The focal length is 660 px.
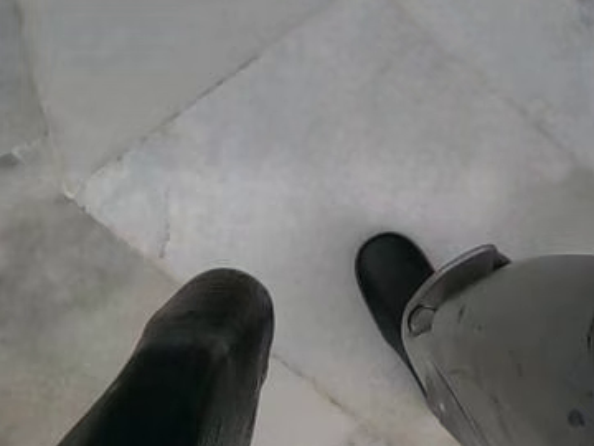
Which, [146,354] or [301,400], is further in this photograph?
[301,400]

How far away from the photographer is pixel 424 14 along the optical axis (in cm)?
59.3

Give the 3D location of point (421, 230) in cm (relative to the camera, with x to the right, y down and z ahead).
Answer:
(11.5, 0.7, 60.6)

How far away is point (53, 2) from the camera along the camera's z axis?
2.012 ft

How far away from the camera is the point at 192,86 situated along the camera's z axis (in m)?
0.61

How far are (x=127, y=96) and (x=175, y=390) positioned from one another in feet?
1.90

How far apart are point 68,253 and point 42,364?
0.10 meters

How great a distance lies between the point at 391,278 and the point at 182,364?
519 mm

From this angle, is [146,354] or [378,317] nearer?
[146,354]

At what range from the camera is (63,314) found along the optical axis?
1.984 feet

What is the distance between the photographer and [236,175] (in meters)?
0.60

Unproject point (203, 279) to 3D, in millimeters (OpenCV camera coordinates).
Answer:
(-14, 9, 102)

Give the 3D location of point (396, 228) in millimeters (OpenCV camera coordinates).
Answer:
(92, 6, 609)

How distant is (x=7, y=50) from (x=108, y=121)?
101mm

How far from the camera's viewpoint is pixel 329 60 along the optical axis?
0.60 meters

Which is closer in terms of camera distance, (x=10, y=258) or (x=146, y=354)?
(x=146, y=354)

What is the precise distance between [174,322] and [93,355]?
55.7cm

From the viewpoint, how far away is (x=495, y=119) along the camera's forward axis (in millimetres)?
597

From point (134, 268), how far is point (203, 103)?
6.19 inches

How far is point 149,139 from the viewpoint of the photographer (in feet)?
2.02

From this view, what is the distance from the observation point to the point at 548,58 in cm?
59.3
